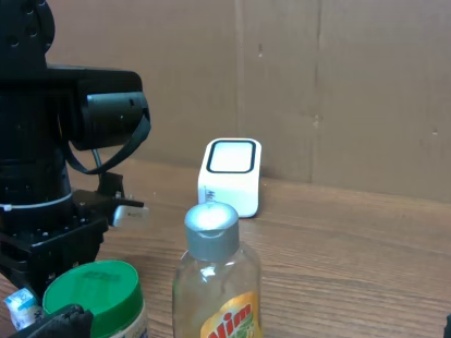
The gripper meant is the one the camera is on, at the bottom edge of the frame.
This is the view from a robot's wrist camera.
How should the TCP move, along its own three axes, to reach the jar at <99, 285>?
5.3 in to the left; 4.0 in down; 5.5 in forward

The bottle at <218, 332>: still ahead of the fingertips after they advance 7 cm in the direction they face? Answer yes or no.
yes

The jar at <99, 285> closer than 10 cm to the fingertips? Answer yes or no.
no

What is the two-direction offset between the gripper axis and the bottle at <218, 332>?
1.5 in to the left; 3.9 in down

